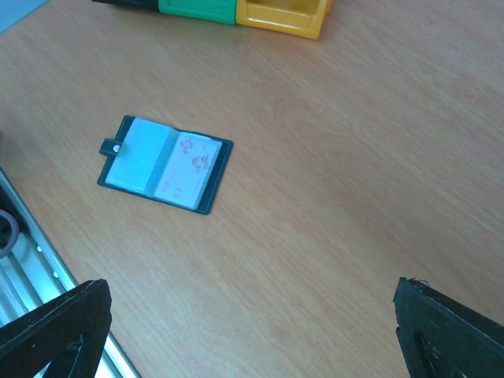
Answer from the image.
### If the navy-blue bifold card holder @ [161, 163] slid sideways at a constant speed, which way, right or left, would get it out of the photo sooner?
Left.

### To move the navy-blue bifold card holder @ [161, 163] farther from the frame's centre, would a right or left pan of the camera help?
Right.

